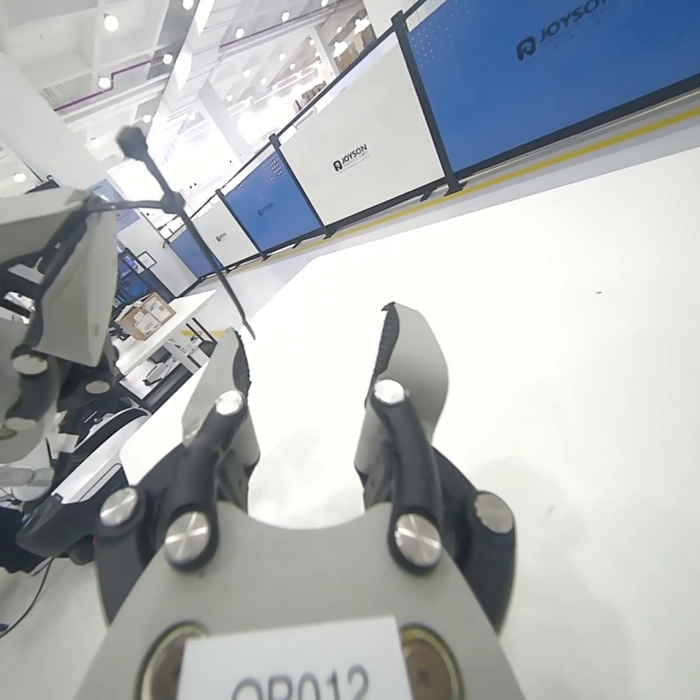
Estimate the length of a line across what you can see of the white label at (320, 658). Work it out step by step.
Physical size ~ 3.2 cm
Opposite edges: (183, 658), (402, 658)
Apparent size = 402 - 183 = 219 px
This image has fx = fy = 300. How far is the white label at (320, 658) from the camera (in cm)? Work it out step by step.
Depth = focal length * physical size / apparent size = 300 * 3.2 / 219 = 4.4 cm
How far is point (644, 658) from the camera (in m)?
0.108
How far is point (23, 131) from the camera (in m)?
2.951
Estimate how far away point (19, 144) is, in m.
2.948
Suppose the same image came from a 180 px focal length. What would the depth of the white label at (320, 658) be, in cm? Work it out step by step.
Depth = focal length * physical size / apparent size = 180 * 3.2 / 219 = 2.6 cm
